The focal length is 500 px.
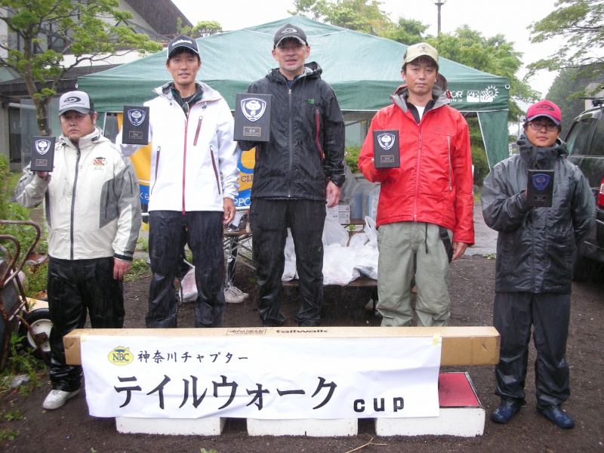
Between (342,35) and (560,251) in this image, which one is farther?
(342,35)

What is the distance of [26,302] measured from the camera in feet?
11.2

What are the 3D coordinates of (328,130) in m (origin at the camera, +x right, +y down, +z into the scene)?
(0.18, -0.66, 3.42)

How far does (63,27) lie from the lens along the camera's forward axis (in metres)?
14.1

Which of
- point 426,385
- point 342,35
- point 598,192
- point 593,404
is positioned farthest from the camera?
point 342,35

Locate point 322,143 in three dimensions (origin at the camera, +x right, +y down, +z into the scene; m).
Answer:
(0.14, -0.57, 3.43)

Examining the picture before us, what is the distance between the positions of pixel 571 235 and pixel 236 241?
3.32 meters

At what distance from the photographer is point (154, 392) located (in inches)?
104

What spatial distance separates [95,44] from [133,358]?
14388 millimetres

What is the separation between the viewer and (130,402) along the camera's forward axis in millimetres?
2656

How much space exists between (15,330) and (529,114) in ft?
12.0

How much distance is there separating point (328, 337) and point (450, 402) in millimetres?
771

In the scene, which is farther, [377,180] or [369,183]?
[369,183]

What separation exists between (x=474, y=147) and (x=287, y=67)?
1711 cm

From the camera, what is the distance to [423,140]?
10.0 feet

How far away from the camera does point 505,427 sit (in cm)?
278

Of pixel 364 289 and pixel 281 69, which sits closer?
pixel 281 69

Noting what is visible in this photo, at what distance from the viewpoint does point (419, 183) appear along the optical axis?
3037 millimetres

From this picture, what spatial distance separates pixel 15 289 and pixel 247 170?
253 cm

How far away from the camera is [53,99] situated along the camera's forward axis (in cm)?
1916

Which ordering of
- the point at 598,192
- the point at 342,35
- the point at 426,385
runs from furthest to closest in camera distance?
the point at 342,35 → the point at 598,192 → the point at 426,385

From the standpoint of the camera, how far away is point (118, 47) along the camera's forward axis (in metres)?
17.1

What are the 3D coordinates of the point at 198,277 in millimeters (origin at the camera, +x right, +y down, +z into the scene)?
(-670, 329, 3223)
